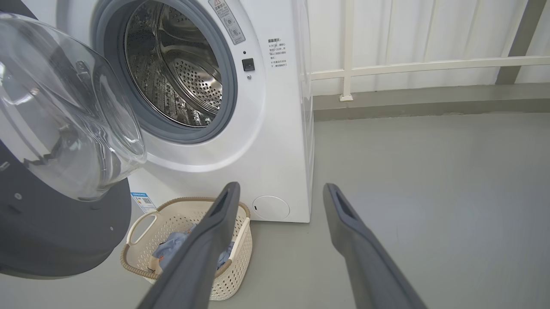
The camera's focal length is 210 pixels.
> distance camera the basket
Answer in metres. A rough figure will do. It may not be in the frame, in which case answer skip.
about 0.54 meters
